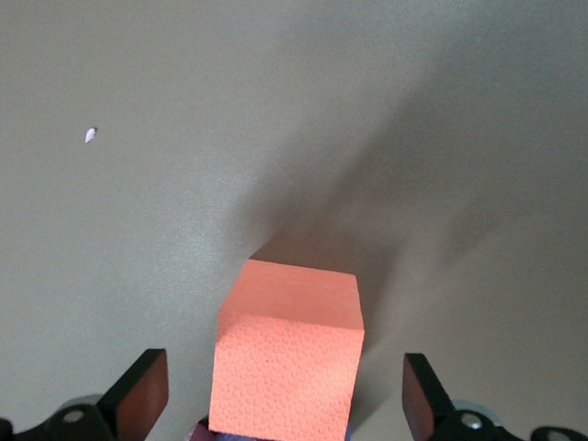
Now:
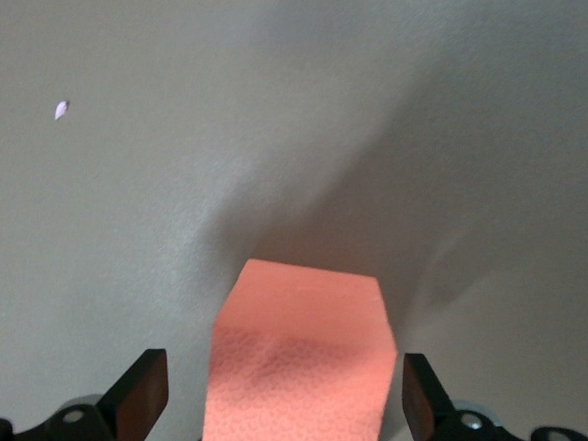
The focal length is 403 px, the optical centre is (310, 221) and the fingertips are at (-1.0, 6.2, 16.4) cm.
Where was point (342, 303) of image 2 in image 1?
[324, 294]
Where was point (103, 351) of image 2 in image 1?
[122, 339]
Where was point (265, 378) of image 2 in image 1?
[260, 353]
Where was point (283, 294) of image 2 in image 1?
[275, 287]
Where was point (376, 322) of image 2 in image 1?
[351, 309]
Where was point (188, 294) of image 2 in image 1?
[196, 289]
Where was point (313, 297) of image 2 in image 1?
[300, 289]
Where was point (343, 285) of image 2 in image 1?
[326, 280]
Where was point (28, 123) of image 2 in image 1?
[61, 146]
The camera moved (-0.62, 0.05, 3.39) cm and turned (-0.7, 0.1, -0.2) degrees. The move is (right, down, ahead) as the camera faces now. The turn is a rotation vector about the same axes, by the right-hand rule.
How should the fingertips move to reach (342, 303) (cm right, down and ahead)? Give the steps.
In image 1: (324, 294)
Lens distortion: small
Without the rotation = (324, 294) rotated by (0.7, -0.1, 0.2) degrees = (323, 289)
Shift in x = 323 − 342 = -19 px
Pixels from centre = 323 − 310 = 13 px
Depth = (focal length × move right − pixels from centre × move ahead) ÷ shift = (403 × (-0.62) − 13 × 3.39) ÷ (-19) = (-249.86 − 44.07) ÷ (-19) = -293.93 ÷ (-19) = 15.5 cm
Right of the camera = (x − centre x) × depth ÷ focal length = (342 − 310) × 15.5 ÷ 403 = 1.2 cm
Down from the camera = (y − centre y) × depth ÷ focal length = (303 − 221) × 15.5 ÷ 403 = 3.2 cm
From the fingertips = (right, down, depth) − fingertips = (1.2, 3.2, 15.5) − (-1.0, 6.2, 16.4) = (2.2, -3.0, -0.9) cm
Between the fingers? no
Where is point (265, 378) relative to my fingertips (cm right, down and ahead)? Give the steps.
In image 1: (260, 353)
Lens distortion: small
Without the rotation = (260, 353) rotated by (0.7, -0.1, 0.2) degrees = (259, 347)
Shift in y = 347 − 378 = -31 px
Pixels from centre = 347 − 221 = 126 px
Depth = (focal length × move down − pixels from centre × move ahead) ÷ shift = (403 × 0.05 − 126 × 3.39) ÷ (-31) = (20.15 − 427.14) ÷ (-31) = -406.99 ÷ (-31) = 13.1 cm
Right of the camera = (x − centre x) × depth ÷ focal length = (265 − 310) × 13.1 ÷ 403 = -1.5 cm
Down from the camera = (y − centre y) × depth ÷ focal length = (378 − 221) × 13.1 ÷ 403 = 5.1 cm
From the fingertips = (right, down, depth) − fingertips = (-1.5, 5.1, 13.1) − (-1.0, 6.2, 16.4) = (-0.5, -1.1, -3.3) cm
Between the fingers? maybe
